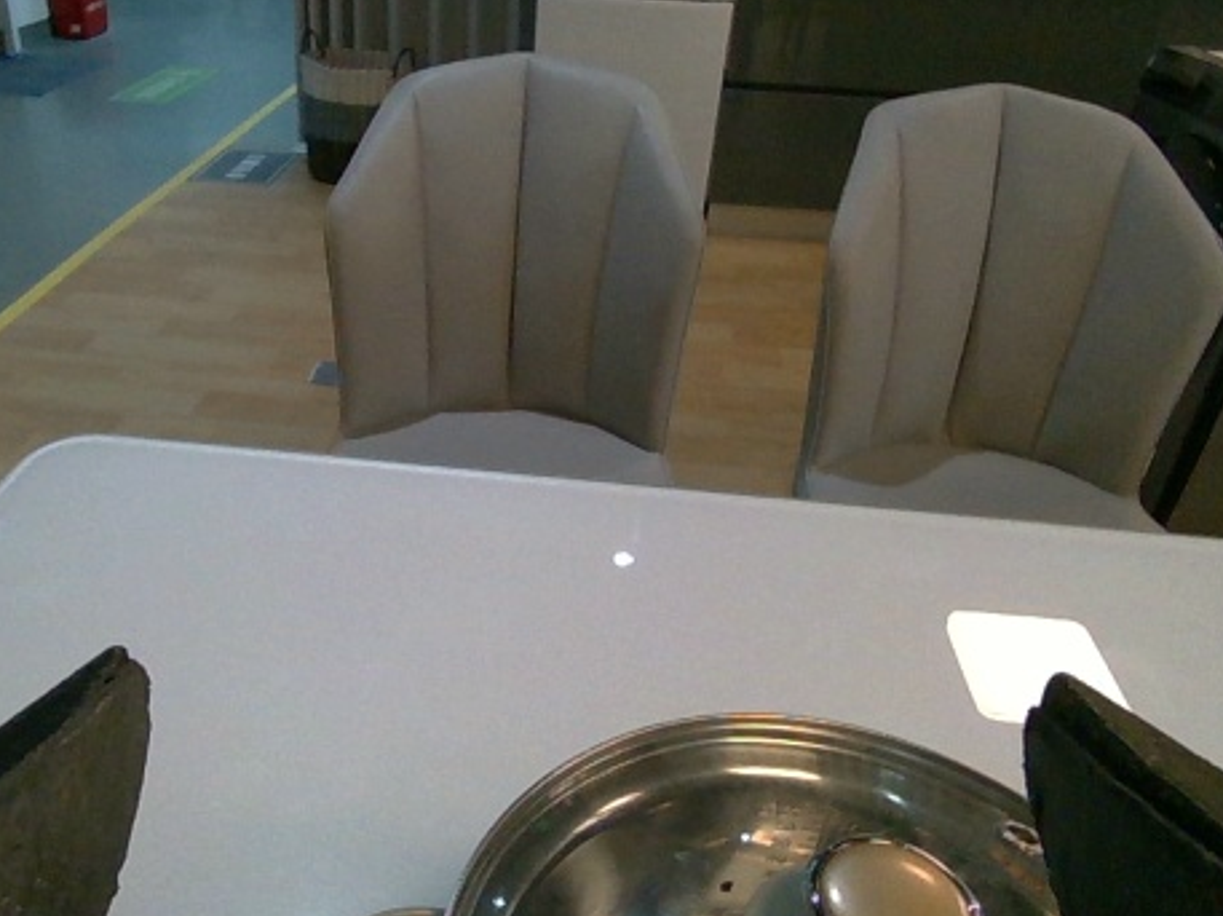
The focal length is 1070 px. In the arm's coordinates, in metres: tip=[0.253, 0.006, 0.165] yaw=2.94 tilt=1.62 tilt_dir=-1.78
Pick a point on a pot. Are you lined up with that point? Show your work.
Pot: at (528, 842)
Going straight down, the gripper lands: below the image
Gap right in the image ~ 0.014 m
Gap up in the image ~ 0.182 m
Image right, in the arm's axes = (cos(yaw), sin(yaw)) = (cos(2.94), sin(2.94)) = (-0.980, 0.200)
Image up, in the arm's axes = (-sin(yaw), cos(yaw)) = (-0.200, -0.980)
Move = gap right * image right + gap up * image up = 0.014 * (-0.980, 0.200) + 0.182 * (-0.200, -0.980) = (-0.050, -0.176) m
New position = tip + move = (0.253, 0.006) + (-0.050, -0.176) = (0.203, -0.170) m
Length of the move = sqrt((-0.050)**2 + (-0.176)**2) = 0.183 m
Lined up (within 0.02 m)? 0.183 >= 0.02, so no
